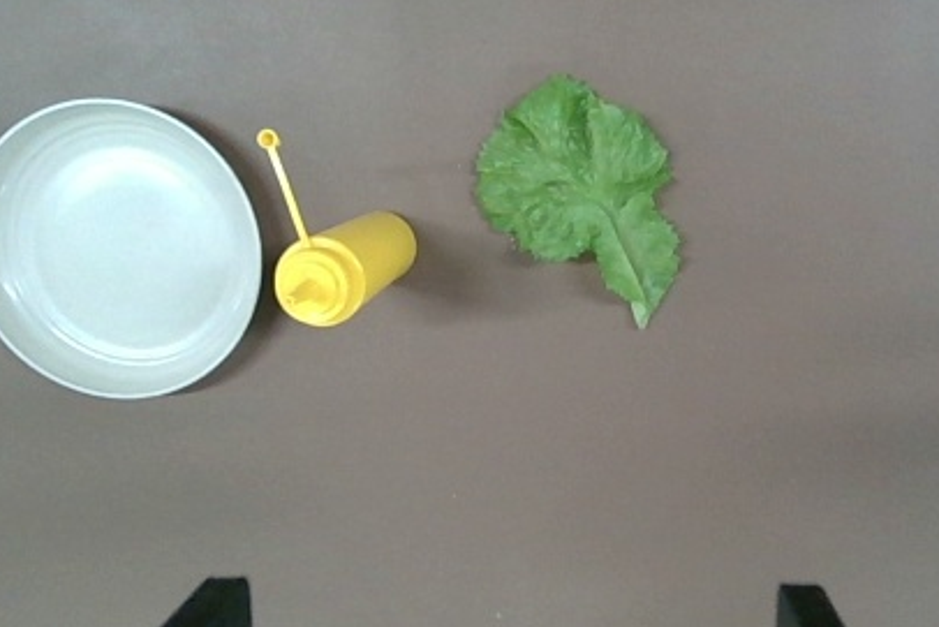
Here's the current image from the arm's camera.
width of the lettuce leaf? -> 14.1 cm
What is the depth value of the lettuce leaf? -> 57.3 cm
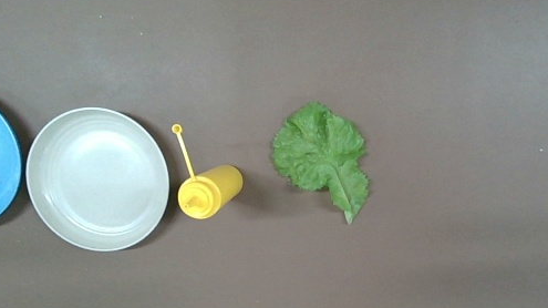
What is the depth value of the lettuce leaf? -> 57.7 cm
